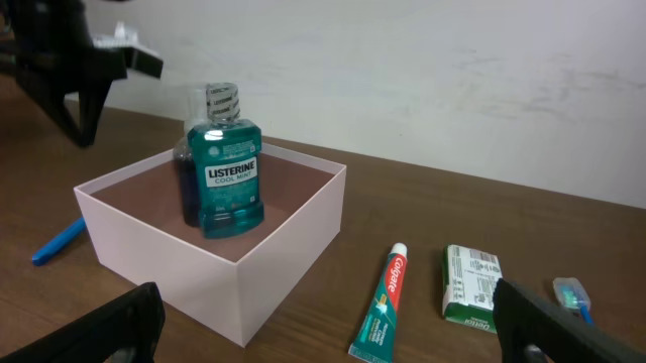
Which is nearer the left edge of the frame, the green mouthwash bottle located at <225, 142> or the toothpaste tube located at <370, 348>?
the green mouthwash bottle
Which of the green mouthwash bottle located at <225, 142> or the toothpaste tube leaves more empty space between itself and the bottom of the image?
the green mouthwash bottle
Turn the image a quarter turn anticlockwise: which of the toothpaste tube or the green mouthwash bottle located at <225, 142> is then nearer the left-hand edge?
the green mouthwash bottle
Quick one, camera's view: which side of the green mouthwash bottle located at <225, 142> is farther from the gripper, left or right?
left
